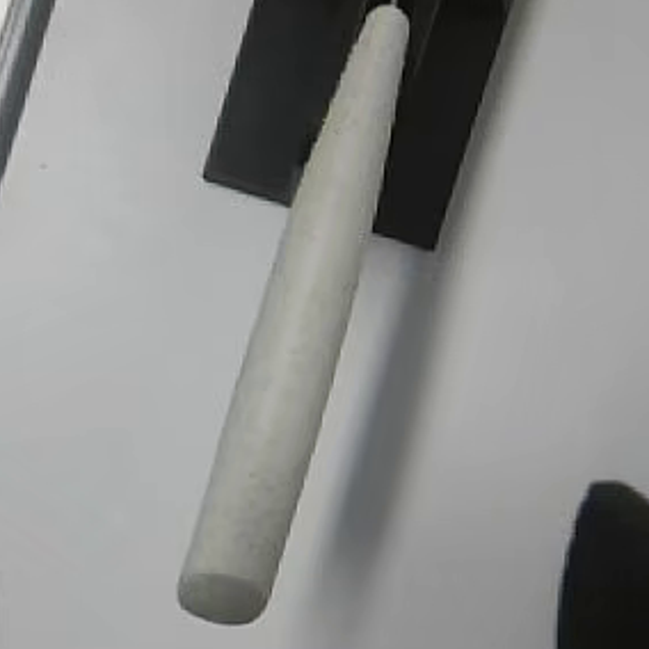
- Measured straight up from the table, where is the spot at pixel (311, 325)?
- 143 mm
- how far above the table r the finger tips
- 241 mm
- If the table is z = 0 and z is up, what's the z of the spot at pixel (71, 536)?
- 0 mm
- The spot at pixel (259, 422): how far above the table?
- 146 mm
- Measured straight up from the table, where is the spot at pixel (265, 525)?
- 145 mm
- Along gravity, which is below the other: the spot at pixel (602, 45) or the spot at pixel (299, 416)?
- the spot at pixel (602, 45)
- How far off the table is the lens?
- 360 mm
